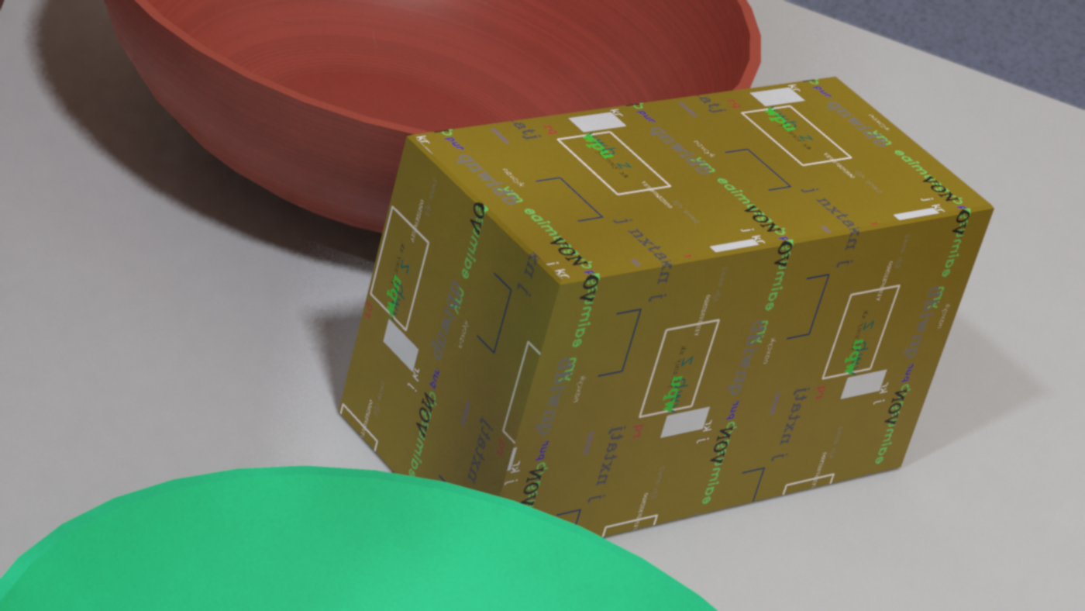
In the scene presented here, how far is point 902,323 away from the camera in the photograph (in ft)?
2.550

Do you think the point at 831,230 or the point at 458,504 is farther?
the point at 831,230

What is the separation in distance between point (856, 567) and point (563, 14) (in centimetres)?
21.7

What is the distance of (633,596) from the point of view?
69.1 centimetres

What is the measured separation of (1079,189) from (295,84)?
233mm

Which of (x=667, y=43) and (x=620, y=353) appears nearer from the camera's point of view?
(x=620, y=353)

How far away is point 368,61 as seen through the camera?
91.2cm

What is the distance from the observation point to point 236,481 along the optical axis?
68.4cm

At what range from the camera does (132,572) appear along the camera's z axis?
0.667 metres

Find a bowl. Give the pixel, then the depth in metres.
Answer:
[410,76], 0.912 metres

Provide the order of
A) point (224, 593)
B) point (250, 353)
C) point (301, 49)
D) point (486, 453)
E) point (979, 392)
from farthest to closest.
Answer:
1. point (301, 49)
2. point (979, 392)
3. point (250, 353)
4. point (486, 453)
5. point (224, 593)

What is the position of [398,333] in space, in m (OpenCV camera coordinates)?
(-0.032, 0.006, 0.749)

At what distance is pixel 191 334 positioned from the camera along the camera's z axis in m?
0.788

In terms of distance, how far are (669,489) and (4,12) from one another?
252mm

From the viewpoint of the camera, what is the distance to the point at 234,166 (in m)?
0.822

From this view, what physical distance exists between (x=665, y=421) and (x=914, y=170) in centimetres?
8.8

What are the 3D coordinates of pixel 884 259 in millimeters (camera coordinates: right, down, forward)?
(78, -11, 759)

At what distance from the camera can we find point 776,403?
76.6 cm
